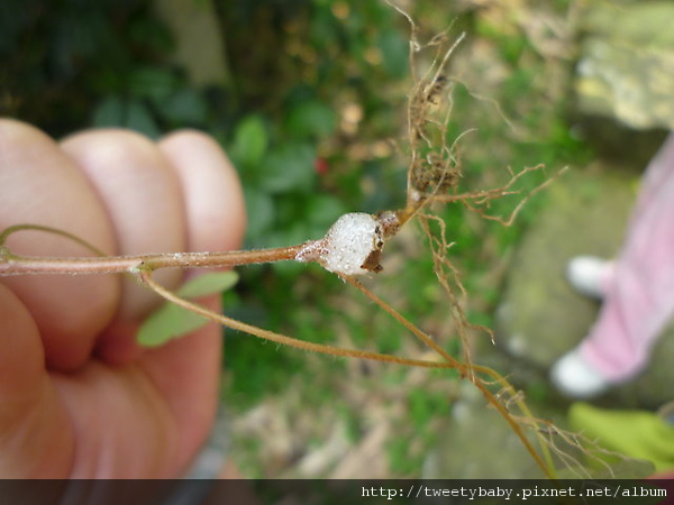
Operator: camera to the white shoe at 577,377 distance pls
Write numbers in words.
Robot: One hundred thirty-one centimetres
